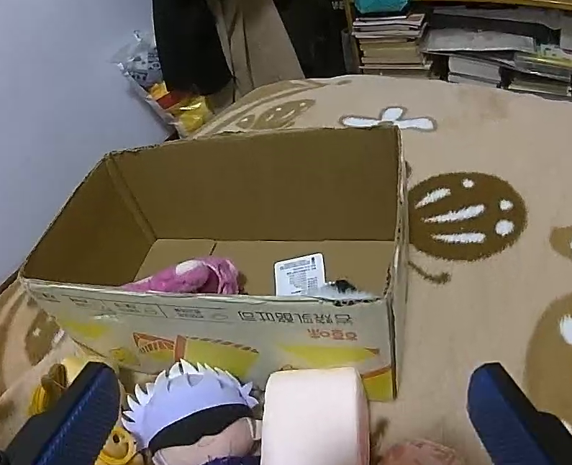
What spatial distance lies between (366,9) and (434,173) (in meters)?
0.857

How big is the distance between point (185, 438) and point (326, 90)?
530 millimetres

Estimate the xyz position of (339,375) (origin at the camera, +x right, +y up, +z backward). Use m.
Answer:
(0.029, -0.076, -0.228)

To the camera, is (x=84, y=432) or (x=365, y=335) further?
(x=365, y=335)

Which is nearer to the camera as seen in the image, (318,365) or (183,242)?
(318,365)

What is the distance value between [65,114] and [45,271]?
103.3cm

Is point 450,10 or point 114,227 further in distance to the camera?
point 450,10

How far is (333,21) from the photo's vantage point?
3.982ft

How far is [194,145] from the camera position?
0.333 meters

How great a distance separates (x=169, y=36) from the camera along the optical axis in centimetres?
109.6

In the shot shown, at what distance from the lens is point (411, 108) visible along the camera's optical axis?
0.526 metres

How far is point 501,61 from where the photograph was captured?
1.030 m

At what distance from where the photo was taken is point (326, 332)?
214 millimetres

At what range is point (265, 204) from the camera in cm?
36.2

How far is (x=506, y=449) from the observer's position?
7.9 centimetres

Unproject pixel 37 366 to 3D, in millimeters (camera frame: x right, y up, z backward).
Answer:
(-226, -120, -345)

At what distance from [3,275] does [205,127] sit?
85.0 cm
